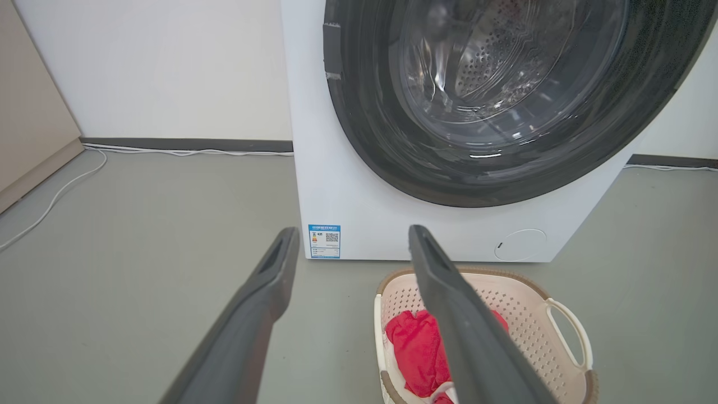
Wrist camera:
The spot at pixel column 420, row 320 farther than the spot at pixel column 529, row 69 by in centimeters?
The distance from the camera to the spot at pixel column 420, row 320 exceeds that to the spot at pixel column 529, row 69 by 10.1 cm.
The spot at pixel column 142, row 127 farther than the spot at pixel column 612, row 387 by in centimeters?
The distance from the camera to the spot at pixel column 142, row 127 exceeds that to the spot at pixel column 612, row 387 by 48.1 cm.
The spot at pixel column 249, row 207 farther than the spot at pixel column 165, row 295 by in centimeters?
The distance from the camera to the spot at pixel column 249, row 207 exceeds that to the spot at pixel column 165, row 295 by 21.7 cm.
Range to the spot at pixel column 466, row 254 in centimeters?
The spot at pixel column 466, row 254 is at a depth of 63.3 cm.
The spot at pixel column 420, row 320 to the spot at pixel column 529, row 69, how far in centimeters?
As the crow flies, the spot at pixel column 420, row 320 to the spot at pixel column 529, row 69 is 45.9 cm.
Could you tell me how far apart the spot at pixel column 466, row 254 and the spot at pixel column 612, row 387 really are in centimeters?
The Euclidean distance from the spot at pixel column 466, row 254 to the spot at pixel column 612, row 387 measures 33.7 cm.
